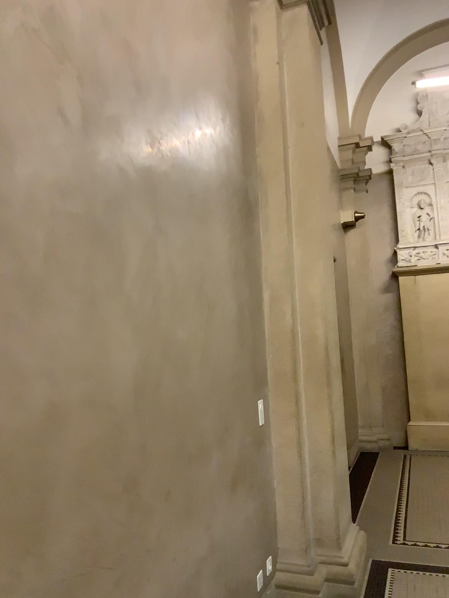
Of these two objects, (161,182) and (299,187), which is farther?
(299,187)

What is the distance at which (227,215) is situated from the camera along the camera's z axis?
2.71 metres

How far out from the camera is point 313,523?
10.5ft

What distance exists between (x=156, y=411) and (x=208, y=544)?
0.75 meters

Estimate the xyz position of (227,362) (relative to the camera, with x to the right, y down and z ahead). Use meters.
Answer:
(0.01, 0.33, 2.54)

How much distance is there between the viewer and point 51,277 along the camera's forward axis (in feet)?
4.37

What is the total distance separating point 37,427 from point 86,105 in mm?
971

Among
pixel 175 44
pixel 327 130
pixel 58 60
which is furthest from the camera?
pixel 327 130

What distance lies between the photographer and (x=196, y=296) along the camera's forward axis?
223 cm

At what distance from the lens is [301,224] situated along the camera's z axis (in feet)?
11.0

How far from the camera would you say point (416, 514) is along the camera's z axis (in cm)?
442

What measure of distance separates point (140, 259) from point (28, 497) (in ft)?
2.88

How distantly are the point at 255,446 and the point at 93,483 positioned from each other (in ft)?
5.37

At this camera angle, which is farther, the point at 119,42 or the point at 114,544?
the point at 119,42

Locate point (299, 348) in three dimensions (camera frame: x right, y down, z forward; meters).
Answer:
(0.48, 0.33, 3.25)

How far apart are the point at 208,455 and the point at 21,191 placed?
1.45 m

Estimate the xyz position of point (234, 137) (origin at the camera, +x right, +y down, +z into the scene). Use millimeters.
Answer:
(50, -947, 2959)

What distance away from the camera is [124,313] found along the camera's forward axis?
166cm

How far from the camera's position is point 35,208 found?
1.30 metres

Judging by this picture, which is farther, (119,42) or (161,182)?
(161,182)

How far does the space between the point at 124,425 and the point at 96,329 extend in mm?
338

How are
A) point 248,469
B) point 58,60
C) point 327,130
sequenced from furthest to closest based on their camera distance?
point 327,130, point 248,469, point 58,60

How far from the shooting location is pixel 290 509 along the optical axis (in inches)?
122
